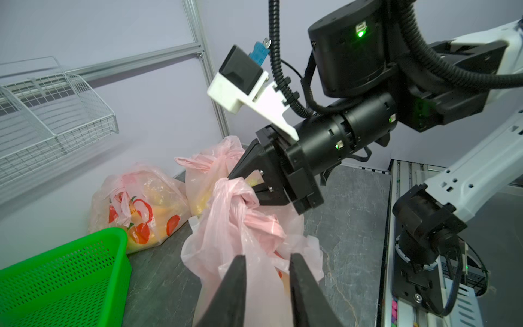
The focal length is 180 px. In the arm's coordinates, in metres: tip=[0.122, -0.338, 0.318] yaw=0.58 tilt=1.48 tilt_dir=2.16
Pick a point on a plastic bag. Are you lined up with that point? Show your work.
Plastic bag: at (209, 166)
Where the gripper would land if lowered straight down: below the picture
Offset right in the picture ≈ -0.160 m
Offset up in the picture ≈ 0.342 m
Picture right, in the arm's axes = (cos(yaw), sin(yaw)) = (cos(0.58), sin(0.58)) = (0.836, 0.548)
Picture up, in the arm's axes = (-sin(yaw), cos(yaw)) = (-0.548, 0.836)
Move = offset right * picture right + offset up * picture up = -0.160 * (0.836, 0.548) + 0.342 * (-0.548, 0.836) = (-0.321, 0.198) m
Target = tip + move = (0.122, -0.338) + (-0.321, 0.198) = (-0.199, -0.140) m
Distance to move = sqrt((-0.321)^2 + 0.198^2) = 0.377 m
Lined up (within 0.02 m)? 0.377 >= 0.02, so no
